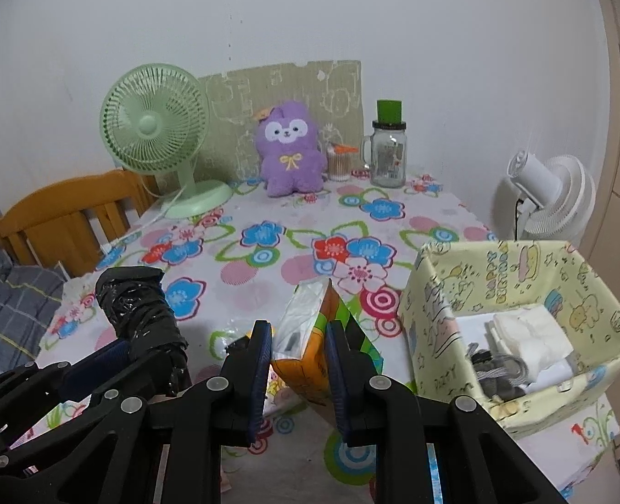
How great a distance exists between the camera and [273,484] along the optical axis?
0.512 feet

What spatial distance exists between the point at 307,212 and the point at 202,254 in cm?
20.0

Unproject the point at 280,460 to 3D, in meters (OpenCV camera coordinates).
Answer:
(-0.021, 0.160, 0.173)

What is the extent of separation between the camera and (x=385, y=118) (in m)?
0.511

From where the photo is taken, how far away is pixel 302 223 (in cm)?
47.4

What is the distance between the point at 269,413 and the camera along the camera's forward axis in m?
0.195

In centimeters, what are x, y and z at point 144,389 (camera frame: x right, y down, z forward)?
(-7.7, 6.4, 10.4)

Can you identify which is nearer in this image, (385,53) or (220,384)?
(220,384)

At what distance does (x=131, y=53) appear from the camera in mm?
472

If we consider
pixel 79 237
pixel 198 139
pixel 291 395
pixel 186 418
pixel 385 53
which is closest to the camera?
pixel 186 418

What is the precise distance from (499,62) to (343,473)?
0.917 m

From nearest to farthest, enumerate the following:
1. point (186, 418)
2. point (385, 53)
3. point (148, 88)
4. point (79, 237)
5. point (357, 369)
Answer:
point (186, 418)
point (357, 369)
point (148, 88)
point (385, 53)
point (79, 237)

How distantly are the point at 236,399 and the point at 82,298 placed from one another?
43.1 centimetres

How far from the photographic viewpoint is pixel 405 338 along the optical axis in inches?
10.42

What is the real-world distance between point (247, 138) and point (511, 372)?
0.680 metres

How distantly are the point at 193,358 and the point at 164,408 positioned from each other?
8.58 inches

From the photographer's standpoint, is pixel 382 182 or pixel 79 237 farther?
pixel 79 237

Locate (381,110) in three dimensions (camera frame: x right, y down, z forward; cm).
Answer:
(14.6, -28.3, 50.6)

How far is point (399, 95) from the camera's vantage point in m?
0.595

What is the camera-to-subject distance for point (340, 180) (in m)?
0.630

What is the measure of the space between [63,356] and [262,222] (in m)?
0.390

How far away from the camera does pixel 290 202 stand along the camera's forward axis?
1.809 feet

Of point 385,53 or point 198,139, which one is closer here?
point 198,139
